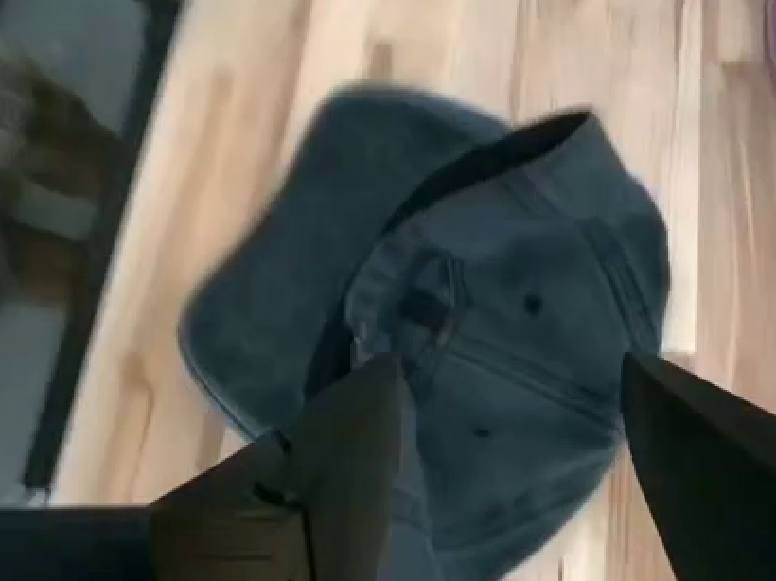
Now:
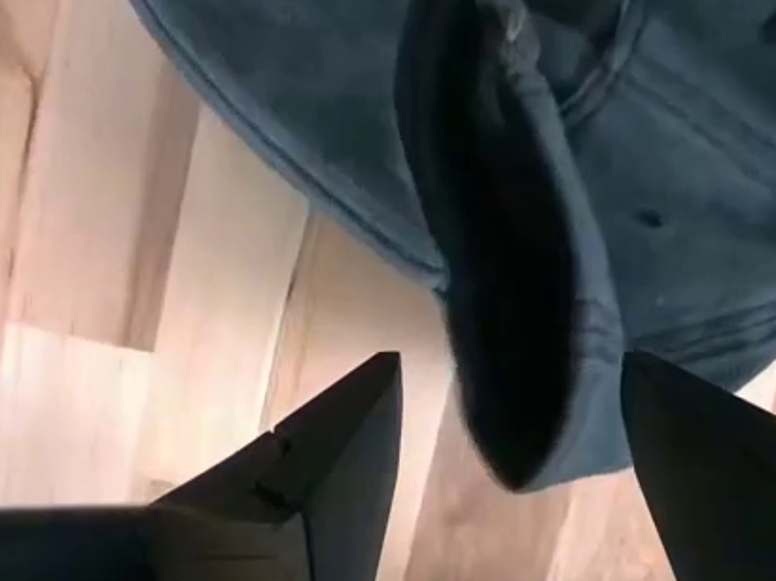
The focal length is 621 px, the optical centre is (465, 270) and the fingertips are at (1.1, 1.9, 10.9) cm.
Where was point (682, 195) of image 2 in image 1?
[499, 415]
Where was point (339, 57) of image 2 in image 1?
[280, 363]
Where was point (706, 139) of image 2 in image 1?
[508, 377]
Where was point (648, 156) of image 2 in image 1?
[473, 393]
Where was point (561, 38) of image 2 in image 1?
[415, 332]
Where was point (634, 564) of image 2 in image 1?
out of view
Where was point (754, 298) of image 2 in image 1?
[548, 477]
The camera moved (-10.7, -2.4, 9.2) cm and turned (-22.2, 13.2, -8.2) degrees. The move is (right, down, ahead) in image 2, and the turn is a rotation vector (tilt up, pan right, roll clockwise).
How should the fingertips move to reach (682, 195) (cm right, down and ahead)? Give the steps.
Same point in image 1: (499, 415)
Lens distortion: small
Without the rotation = (499, 415) rotated by (22.2, -13.2, 8.2) degrees = (350, 164)
Shift in x = 350 − 682 = -332 px
Pixels from centre = 350 − 465 = -115 px
Depth = (focal length × move right − pixels from centre × move ahead) ÷ shift = (621 × (-10.7) − (-115) × 9.2) ÷ (-332) = (-6644.7 − (-1058)) ÷ (-332) = -5586.7 ÷ (-332) = 16.8 cm
Right of the camera = (x − centre x) × depth ÷ focal length = (682 − 465) × 16.8 ÷ 621 = 5.9 cm
Down from the camera = (y − centre y) × depth ÷ focal length = (195 − 270) × 16.8 ÷ 621 = -2.0 cm
Offset = (right, down, depth) − fingertips = (5.9, -2.0, 16.8) − (1.1, 1.9, 10.9) = (4.8, -3.9, 5.9) cm
Would closing now pinch that exact spot? no
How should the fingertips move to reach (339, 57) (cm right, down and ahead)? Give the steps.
Same point in image 1: (280, 363)
Lens distortion: small
Without the rotation = (280, 363) rotated by (22.2, -13.2, 8.2) degrees = (106, 72)
Shift in x = 106 − 339 = -233 px
Pixels from centre = 106 − 465 = -359 px
Depth = (focal length × move right − pixels from centre × move ahead) ÷ shift = (621 × (-10.7) − (-359) × 9.2) ÷ (-233) = (-6644.7 − (-3302.8)) ÷ (-233) = -3341.9 ÷ (-233) = 14.3 cm
Right of the camera = (x − centre x) × depth ÷ focal length = (339 − 465) × 14.3 ÷ 621 = -2.9 cm
Down from the camera = (y − centre y) × depth ÷ focal length = (57 − 270) × 14.3 ÷ 621 = -4.9 cm
Offset = (right, down, depth) − fingertips = (-2.9, -4.9, 14.3) − (1.1, 1.9, 10.9) = (-4.0, -6.8, 3.4) cm
Would closing now pinch that exact spot? no
